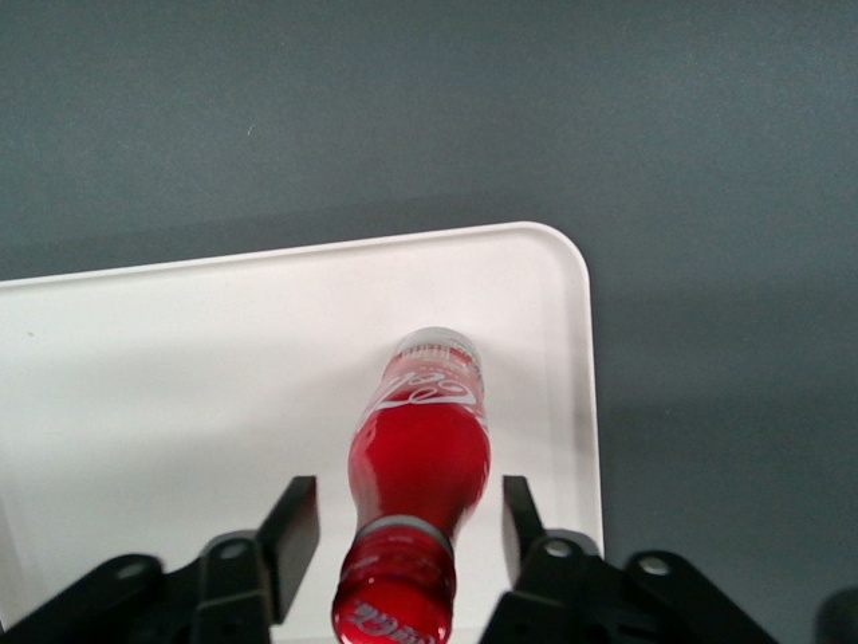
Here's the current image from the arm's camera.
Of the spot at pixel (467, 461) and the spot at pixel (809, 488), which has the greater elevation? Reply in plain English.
The one that's higher is the spot at pixel (467, 461).
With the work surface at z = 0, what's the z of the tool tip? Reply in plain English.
The tool tip's height over the work surface is 14.4 cm.
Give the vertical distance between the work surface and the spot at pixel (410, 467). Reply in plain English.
Measured up from the work surface, the spot at pixel (410, 467) is at 14.3 cm.
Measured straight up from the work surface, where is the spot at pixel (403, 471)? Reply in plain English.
Measured up from the work surface, the spot at pixel (403, 471) is at 14.4 cm.
